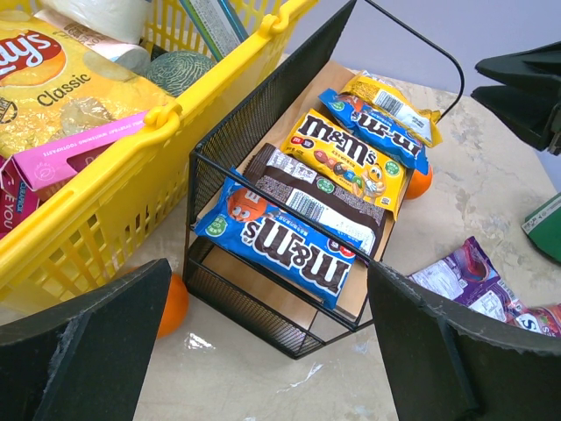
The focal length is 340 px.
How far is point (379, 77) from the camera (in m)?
0.751
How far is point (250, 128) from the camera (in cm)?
28.0
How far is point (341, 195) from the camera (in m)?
0.305
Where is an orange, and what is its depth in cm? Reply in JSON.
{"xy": [419, 184], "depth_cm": 52.8}
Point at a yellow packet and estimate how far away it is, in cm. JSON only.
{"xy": [316, 142], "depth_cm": 32.1}
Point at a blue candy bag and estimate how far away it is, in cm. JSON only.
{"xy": [365, 122], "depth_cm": 35.5}
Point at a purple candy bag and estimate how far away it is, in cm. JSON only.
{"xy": [465, 276], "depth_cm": 51.0}
